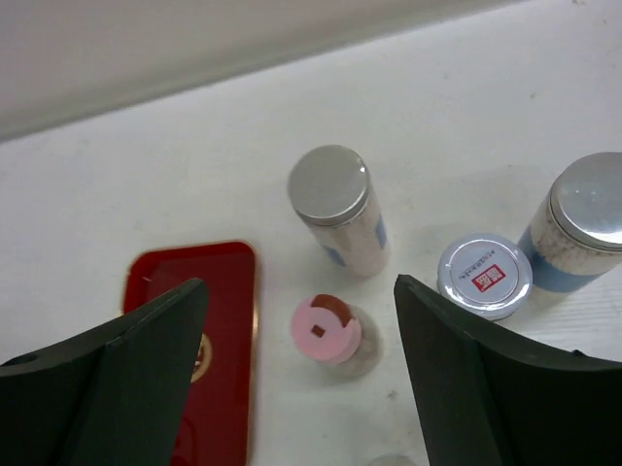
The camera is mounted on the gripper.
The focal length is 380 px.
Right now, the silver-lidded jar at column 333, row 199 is 110 mm from the gripper tips.
